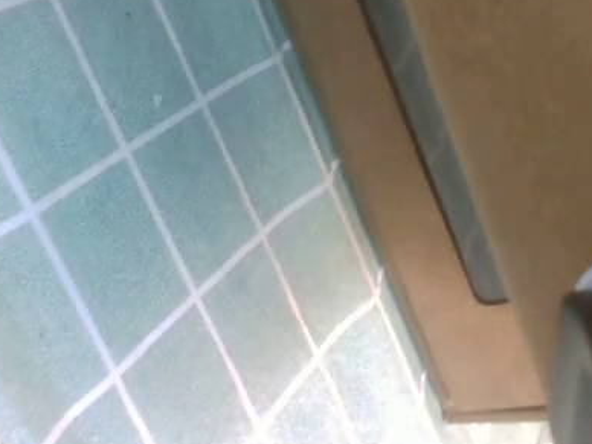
Measured from the camera, pixel (174, 350) is 26.3 cm away.
Measured from the camera, pixel (153, 188) is 26.8 cm away.
Measured from the camera, pixel (99, 354) is 24.2 cm away.
Measured from the camera, pixel (315, 136) is 34.0 cm away.
